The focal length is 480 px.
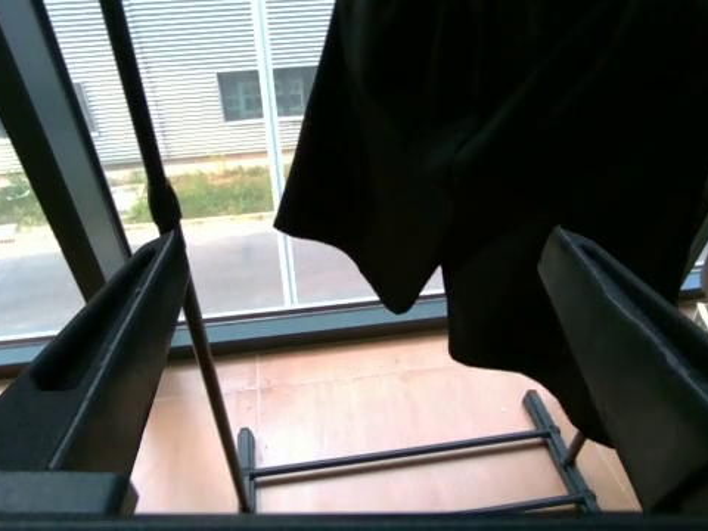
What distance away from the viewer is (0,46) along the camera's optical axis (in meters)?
0.84

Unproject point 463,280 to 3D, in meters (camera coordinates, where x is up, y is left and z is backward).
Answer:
(-0.021, -0.141, -0.628)

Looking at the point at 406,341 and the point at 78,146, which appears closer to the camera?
the point at 78,146

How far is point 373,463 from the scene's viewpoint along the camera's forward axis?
49.02 inches

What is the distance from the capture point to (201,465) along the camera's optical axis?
122.5cm

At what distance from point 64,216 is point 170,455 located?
671 millimetres

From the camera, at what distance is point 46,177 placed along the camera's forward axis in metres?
1.04

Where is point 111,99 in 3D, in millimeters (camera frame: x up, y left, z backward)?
(410, 599, -1147)

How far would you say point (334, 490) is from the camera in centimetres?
119.1

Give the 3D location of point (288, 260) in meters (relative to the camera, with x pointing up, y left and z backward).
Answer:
(0.014, 0.199, -1.432)

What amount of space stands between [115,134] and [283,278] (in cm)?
61.6

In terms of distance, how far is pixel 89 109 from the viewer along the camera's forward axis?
1160 millimetres

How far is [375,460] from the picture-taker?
1.25 metres

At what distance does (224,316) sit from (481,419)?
2.760 feet

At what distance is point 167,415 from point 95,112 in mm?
837

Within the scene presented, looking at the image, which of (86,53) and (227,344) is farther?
(227,344)

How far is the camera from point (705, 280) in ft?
5.01

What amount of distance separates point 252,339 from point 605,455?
1.03 metres

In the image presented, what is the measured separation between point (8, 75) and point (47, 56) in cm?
13.1

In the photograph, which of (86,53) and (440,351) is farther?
(440,351)

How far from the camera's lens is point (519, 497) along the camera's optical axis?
3.918 ft
